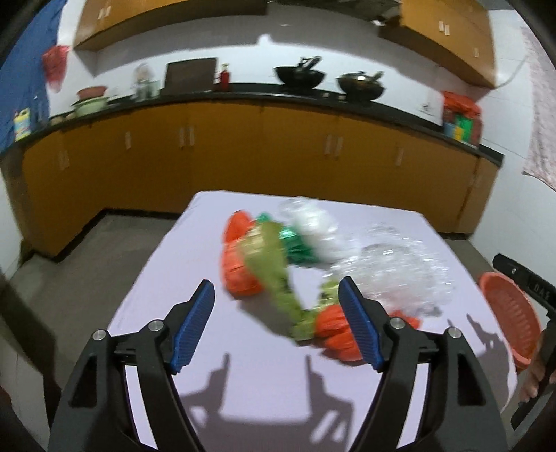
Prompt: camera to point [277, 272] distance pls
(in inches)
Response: 7.2 in.

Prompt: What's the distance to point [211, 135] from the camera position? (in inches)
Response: 39.4 in.

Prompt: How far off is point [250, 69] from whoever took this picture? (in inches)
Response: 49.3 in.

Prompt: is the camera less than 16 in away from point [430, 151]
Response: No.

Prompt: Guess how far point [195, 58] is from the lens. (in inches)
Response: 46.1 in.

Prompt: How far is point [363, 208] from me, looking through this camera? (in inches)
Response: 19.6 in.

